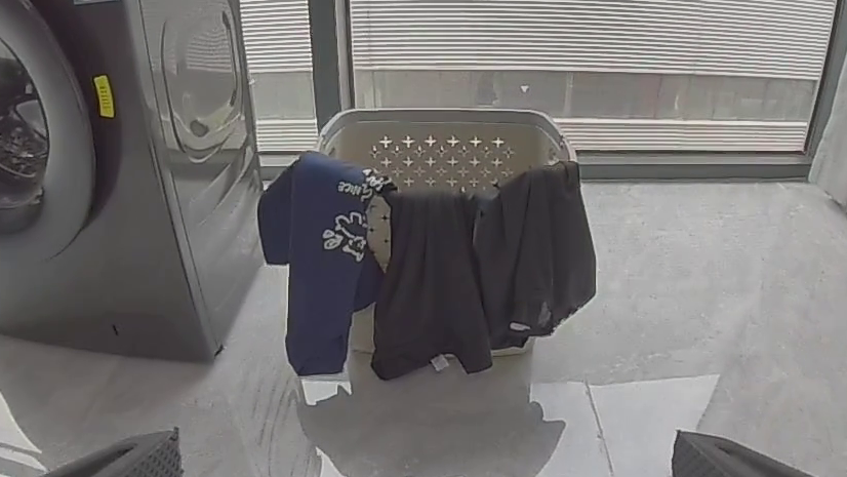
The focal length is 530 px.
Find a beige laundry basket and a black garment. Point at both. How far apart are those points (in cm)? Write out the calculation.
Beige laundry basket: pixel (469, 151), depth ≈ 96.0 cm
Black garment: pixel (530, 228), depth ≈ 70.1 cm
Offset in the image plane ≈ 12.4 cm
Depth offset = 96.0 - 70.1 = 25.9 cm
Straight-line distance = sqrt(offset in the image plane^2 + depth offset^2) = sqrt(12.4^2 + 25.9^2) = 28.7 cm
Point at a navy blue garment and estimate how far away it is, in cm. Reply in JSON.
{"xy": [312, 211], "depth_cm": 71.3}
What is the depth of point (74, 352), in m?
0.853
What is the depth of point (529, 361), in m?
0.857
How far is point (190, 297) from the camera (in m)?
0.773
